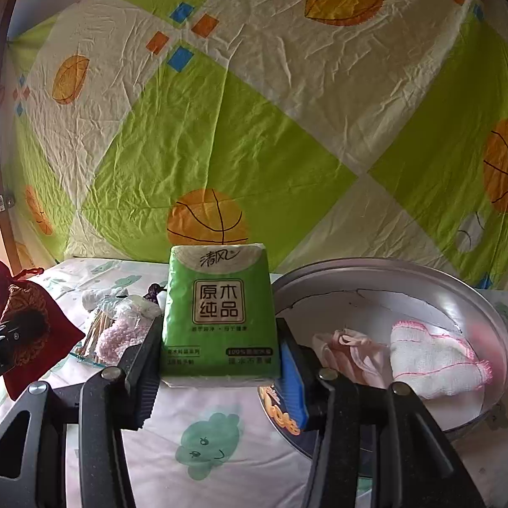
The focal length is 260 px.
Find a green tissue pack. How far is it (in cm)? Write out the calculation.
Pixel: (219, 313)
Edge pixels: (164, 316), (274, 314)
Apparent size = sqrt((274 - 164)^2 + (316 - 314)^2) = 110 px
Actual size ≈ 4.7 cm
Depth = focal length * actual size / apparent size = 260 * 4.7 / 110 = 11.1 cm
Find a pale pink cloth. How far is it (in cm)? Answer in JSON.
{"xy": [349, 346], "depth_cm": 20.9}
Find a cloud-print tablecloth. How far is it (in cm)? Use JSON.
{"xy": [215, 442], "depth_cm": 16.5}
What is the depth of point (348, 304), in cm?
31.6
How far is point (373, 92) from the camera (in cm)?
25.1
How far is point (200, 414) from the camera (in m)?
0.194
